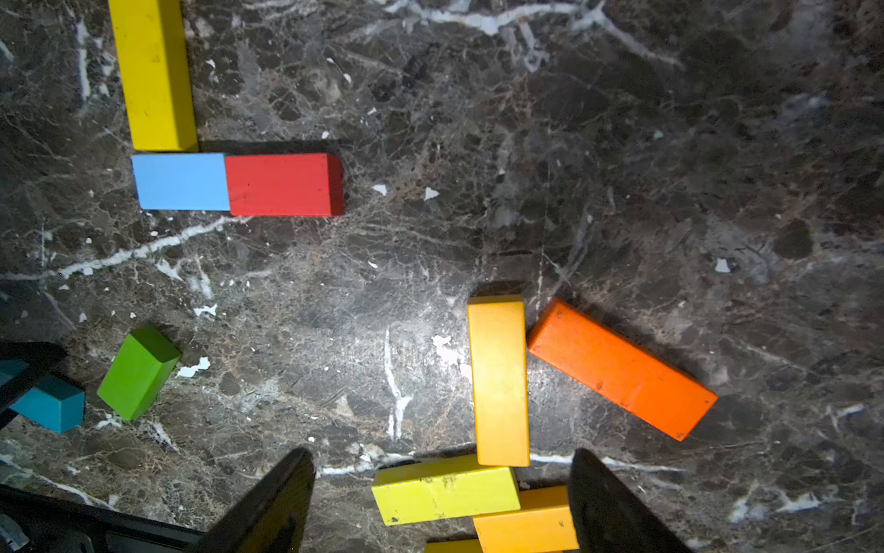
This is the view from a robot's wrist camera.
1. width of the orange block at 572,342, in centimeters?
~2.8 cm
2. How long is the green block at 148,355 in actual size, in centimeters?
~6.2 cm
3. how long the orange block at 572,342 is, in centimeters?
~9.0 cm
4. Quick check: how far is the green block at 148,355 from the orange block at 572,342, in centimeters?
~25.9 cm
